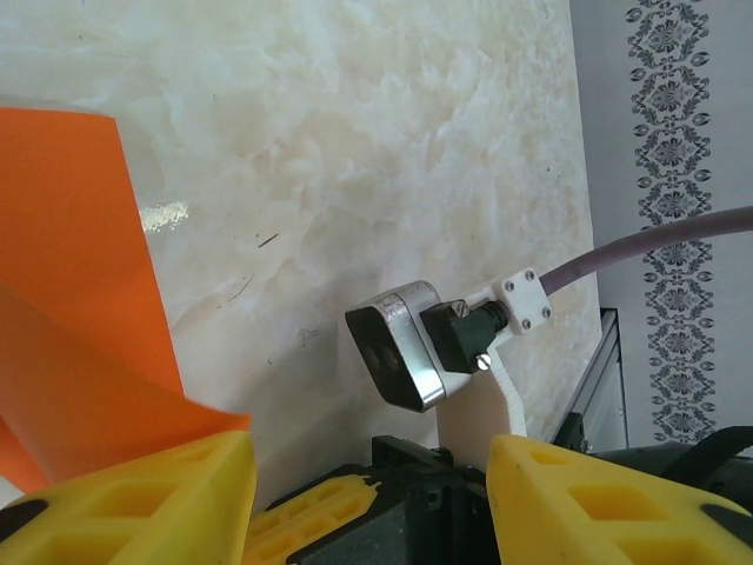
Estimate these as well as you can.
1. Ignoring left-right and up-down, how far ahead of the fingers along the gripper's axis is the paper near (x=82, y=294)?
Counting only the direction the gripper points, the paper near (x=82, y=294) is ahead of the jaw tips by 35 mm.
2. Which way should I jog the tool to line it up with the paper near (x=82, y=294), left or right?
Aligning the TCP with the paper near (x=82, y=294) requires a shift to the left.
